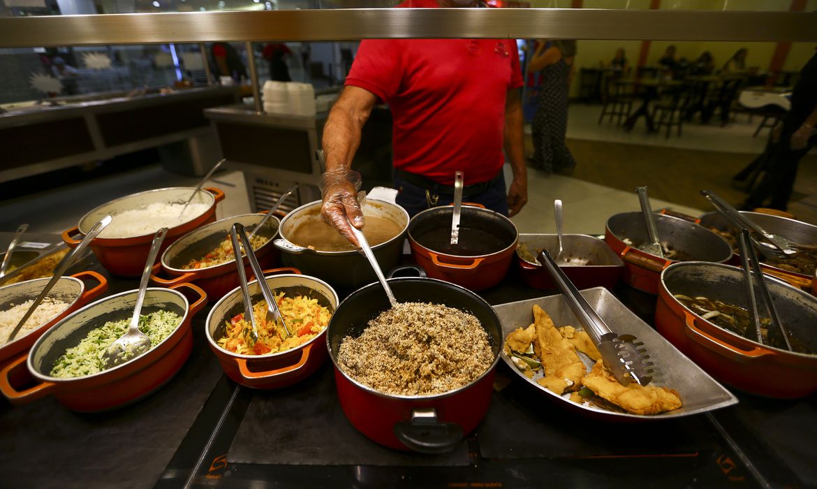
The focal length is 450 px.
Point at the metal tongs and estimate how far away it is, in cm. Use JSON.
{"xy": [602, 336], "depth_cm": 73.0}
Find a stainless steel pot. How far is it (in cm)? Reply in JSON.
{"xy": [342, 260], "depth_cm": 86.6}
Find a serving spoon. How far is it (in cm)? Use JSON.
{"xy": [133, 334], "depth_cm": 76.0}
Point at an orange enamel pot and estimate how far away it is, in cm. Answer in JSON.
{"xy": [139, 245], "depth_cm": 96.9}
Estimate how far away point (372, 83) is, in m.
1.239
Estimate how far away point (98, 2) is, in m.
0.682
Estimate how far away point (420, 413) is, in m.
0.554
